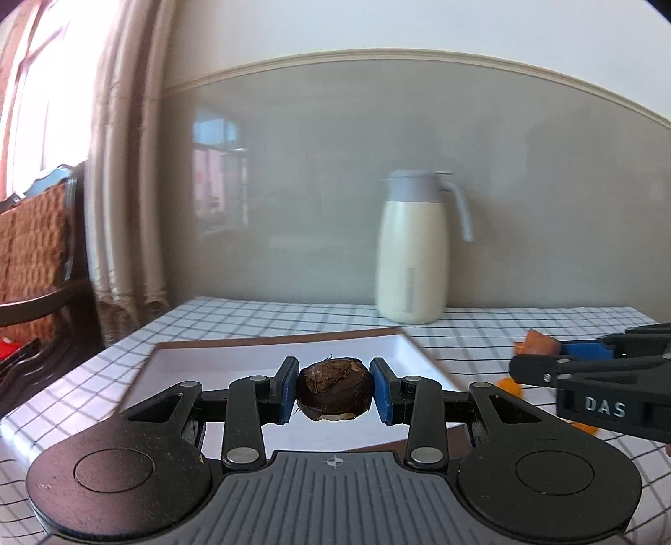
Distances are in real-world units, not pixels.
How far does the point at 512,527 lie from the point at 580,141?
0.817m

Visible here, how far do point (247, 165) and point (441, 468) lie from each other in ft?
2.306

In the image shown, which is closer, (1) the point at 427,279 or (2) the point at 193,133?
(1) the point at 427,279

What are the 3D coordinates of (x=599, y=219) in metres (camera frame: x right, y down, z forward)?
(0.635, -0.168, 0.541)

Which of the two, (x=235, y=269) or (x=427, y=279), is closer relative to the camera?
(x=427, y=279)

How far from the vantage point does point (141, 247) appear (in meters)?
0.635

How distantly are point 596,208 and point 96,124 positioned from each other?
1.214 m

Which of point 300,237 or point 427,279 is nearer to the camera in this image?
point 427,279

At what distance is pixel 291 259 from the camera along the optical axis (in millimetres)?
680

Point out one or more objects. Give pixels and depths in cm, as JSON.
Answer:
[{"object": "dark round fruit", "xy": [334, 388], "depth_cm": 12.5}, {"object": "white tray", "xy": [235, 361], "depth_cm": 38.2}]

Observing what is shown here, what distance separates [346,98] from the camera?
57.8 centimetres

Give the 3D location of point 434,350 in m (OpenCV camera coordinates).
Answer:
(0.150, 0.093, 0.454)

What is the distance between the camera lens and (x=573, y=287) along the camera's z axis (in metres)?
0.591

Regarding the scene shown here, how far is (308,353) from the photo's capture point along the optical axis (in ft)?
1.315

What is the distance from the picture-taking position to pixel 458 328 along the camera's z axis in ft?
1.738

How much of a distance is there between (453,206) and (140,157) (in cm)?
70.8

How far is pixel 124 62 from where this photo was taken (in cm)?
47.3

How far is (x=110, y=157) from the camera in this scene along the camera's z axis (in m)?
0.529
